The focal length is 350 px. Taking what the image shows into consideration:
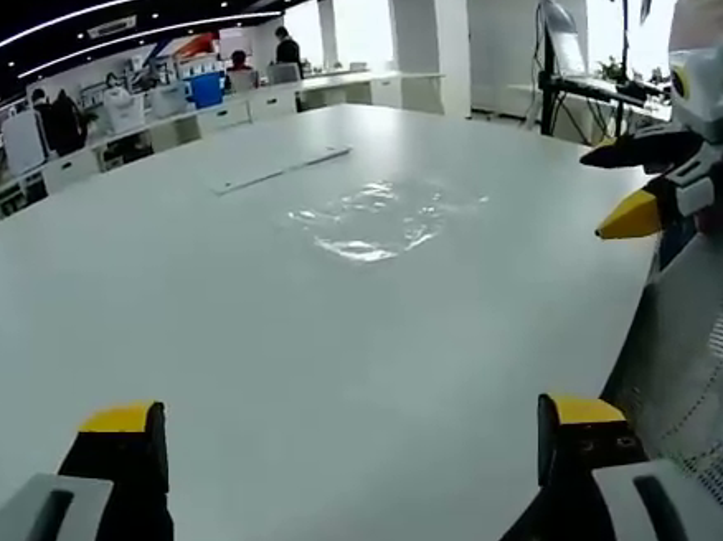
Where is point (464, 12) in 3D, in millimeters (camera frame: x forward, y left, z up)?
(3651, -1435, 3443)

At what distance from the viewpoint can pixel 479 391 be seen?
0.212 metres

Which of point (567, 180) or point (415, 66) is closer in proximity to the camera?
point (567, 180)

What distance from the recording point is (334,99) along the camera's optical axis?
300.8 centimetres

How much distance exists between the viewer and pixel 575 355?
0.730 ft

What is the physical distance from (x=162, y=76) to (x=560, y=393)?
18.916 ft

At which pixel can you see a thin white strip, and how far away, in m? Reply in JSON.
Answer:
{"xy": [283, 167], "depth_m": 0.646}

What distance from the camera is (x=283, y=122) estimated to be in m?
1.101

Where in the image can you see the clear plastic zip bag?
[373,216]

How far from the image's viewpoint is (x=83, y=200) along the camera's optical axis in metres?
0.659

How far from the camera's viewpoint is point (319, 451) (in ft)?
0.613

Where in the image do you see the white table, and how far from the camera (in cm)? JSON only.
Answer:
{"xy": [225, 340], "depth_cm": 26.9}

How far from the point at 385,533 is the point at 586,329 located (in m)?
0.215

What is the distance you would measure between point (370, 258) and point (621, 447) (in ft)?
0.996

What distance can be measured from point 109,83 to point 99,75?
3.355 feet

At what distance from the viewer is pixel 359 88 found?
2.962m

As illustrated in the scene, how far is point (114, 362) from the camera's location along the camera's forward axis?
244 millimetres

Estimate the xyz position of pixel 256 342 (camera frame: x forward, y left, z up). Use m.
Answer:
(0.267, 0.083, -0.058)

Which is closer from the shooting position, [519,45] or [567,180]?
[567,180]

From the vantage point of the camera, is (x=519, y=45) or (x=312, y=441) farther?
(x=519, y=45)
